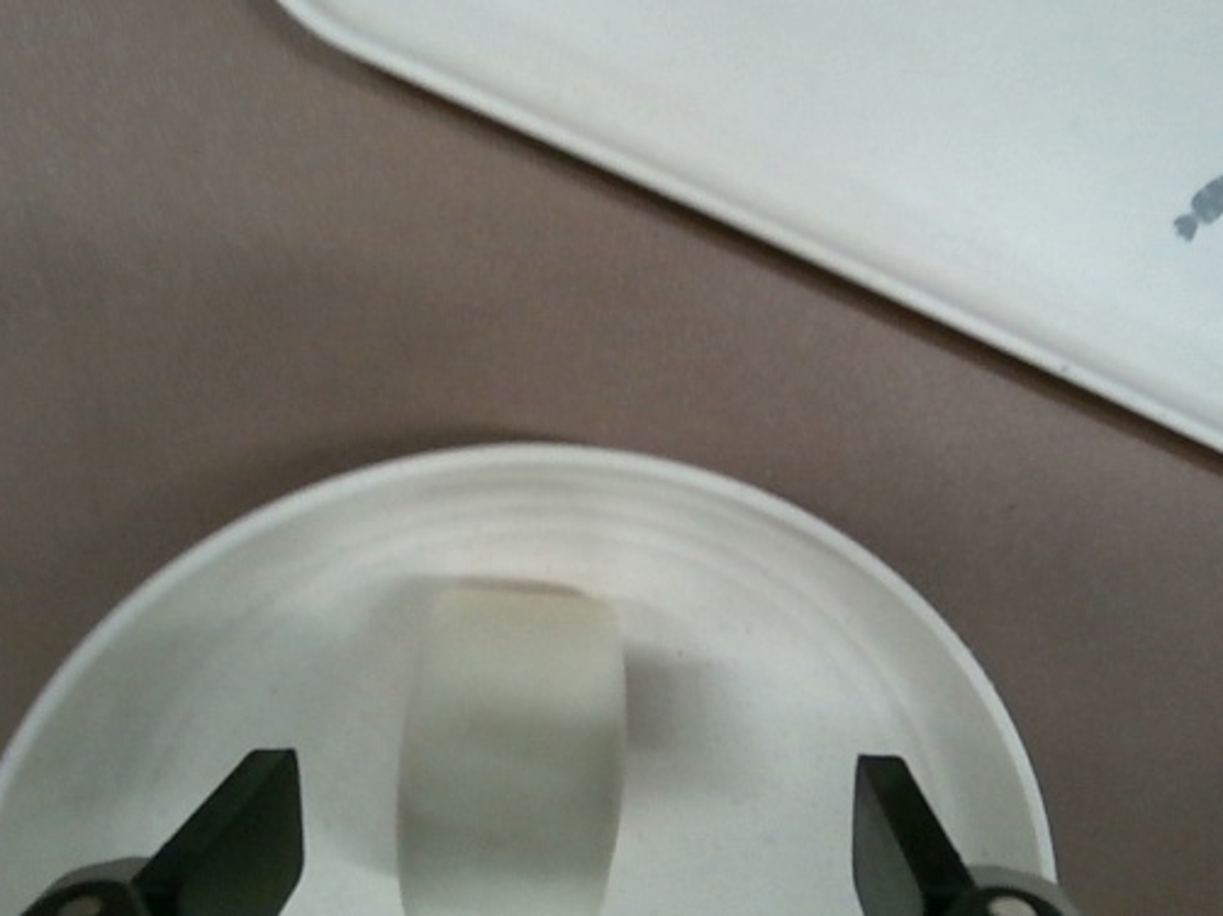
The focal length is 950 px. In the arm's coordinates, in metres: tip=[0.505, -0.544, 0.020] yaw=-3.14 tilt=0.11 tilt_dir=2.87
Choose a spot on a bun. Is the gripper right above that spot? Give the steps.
Bun: pixel (505, 763)
Spot straight below the gripper: (576, 810)
Gap right in the picture: about -0.011 m
Gap up in the picture: about 0.017 m
Picture right, in the arm's axes = (cos(yaw), sin(yaw)) = (cos(-3.14), sin(-3.14)) = (-1.000, -0.002)
Picture up, in the arm's axes = (-sin(yaw), cos(yaw)) = (0.002, -1.000)
Move = gap right * picture right + gap up * picture up = -0.011 * (-1.000, -0.002) + 0.017 * (0.002, -1.000) = (0.011, -0.017) m
Goal = tip + move = (0.505, -0.544) + (0.011, -0.017) = (0.516, -0.561) m
Distance to move = sqrt(0.011^2 + (-0.017)^2) = 0.02025 m
Lined up (within 0.02 m)? 0.02025 >= 0.02, so no
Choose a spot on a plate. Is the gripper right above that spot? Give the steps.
Plate: pixel (213, 666)
Spot straight below the gripper: (576, 810)
Gap right in the picture: about -0.064 m
Gap up in the picture: about 0.025 m
Picture right, in the arm's axes = (cos(yaw), sin(yaw)) = (cos(-3.14), sin(-3.14)) = (-1.000, -0.002)
Picture up, in the arm's axes = (-sin(yaw), cos(yaw)) = (0.002, -1.000)
Move = gap right * picture right + gap up * picture up = -0.064 * (-1.000, -0.002) + 0.025 * (0.002, -1.000) = (0.064, -0.025) m
Goal = tip + move = (0.505, -0.544) + (0.064, -0.025) = (0.569, -0.569) m
Distance to move = sqrt(0.064^2 + (-0.025)^2) = 0.069 m
Lined up (within 0.02 m)? 0.069 >= 0.02, so no
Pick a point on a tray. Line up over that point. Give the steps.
Tray: pixel (897, 81)
Spot straight below the gripper: (576, 810)
Gap right in the picture: about 0.063 m
Gap up in the picture: about 0.129 m
Picture right, in the arm's axes = (cos(yaw), sin(yaw)) = (cos(-3.14), sin(-3.14)) = (-1.000, -0.002)
Picture up, in the arm's axes = (-sin(yaw), cos(yaw)) = (0.002, -1.000)
Move = gap right * picture right + gap up * picture up = 0.063 * (-1.000, -0.002) + 0.129 * (0.002, -1.000) = (-0.063, -0.129) m
Goal = tip + move = (0.505, -0.544) + (-0.063, -0.129) = (0.442, -0.673) m
Distance to move = sqrt((-0.063)^2 + (-0.129)^2) = 0.144 m
Lined up before moving (within 0.02 m)? 0.144 >= 0.02, so no
